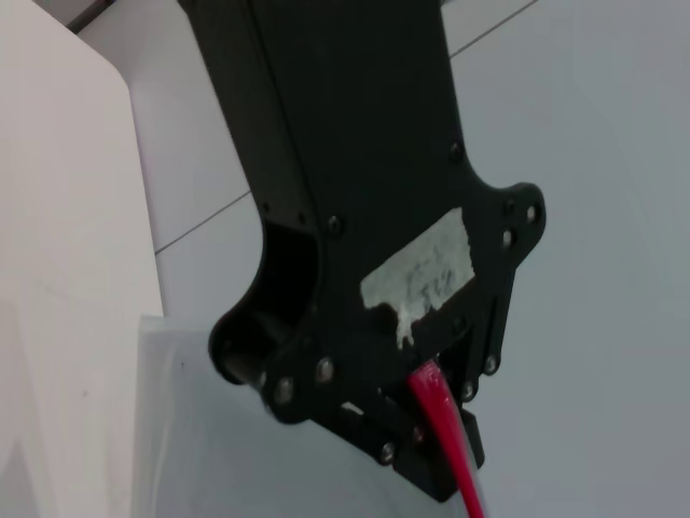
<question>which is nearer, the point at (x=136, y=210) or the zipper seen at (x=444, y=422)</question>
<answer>The zipper seen at (x=444, y=422).</answer>
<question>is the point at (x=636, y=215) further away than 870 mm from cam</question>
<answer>No.</answer>
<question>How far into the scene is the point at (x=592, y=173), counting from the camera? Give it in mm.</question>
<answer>376 mm.</answer>
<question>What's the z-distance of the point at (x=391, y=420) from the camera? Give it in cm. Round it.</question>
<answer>15 cm.</answer>
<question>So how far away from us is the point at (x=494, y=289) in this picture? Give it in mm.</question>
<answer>158 mm.</answer>
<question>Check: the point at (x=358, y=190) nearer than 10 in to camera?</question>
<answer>Yes.</answer>
